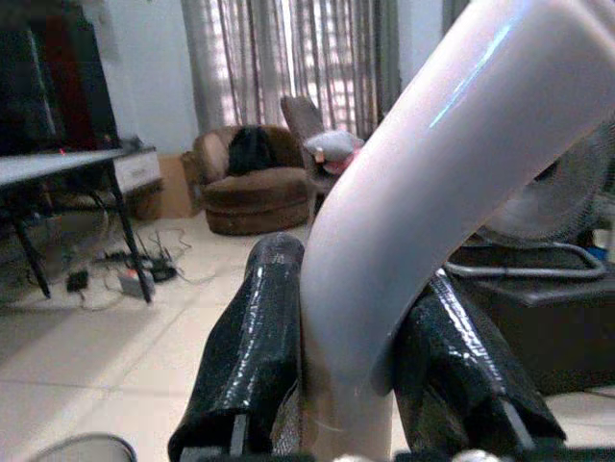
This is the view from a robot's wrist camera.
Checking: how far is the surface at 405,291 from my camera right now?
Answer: It's 0.064 m away.
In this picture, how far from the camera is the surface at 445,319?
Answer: The surface at 445,319 sits about 0.062 m away.
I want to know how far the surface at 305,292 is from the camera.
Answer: Close to 0.070 m.
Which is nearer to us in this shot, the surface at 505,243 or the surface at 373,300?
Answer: The surface at 373,300 is closest.
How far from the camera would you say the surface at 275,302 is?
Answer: It's roughly 0.064 m from the lens.
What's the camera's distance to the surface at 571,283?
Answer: That's 0.930 m.
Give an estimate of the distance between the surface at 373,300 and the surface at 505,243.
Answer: About 1.062 m apart.
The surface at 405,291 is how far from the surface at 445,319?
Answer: Close to 0.007 m.
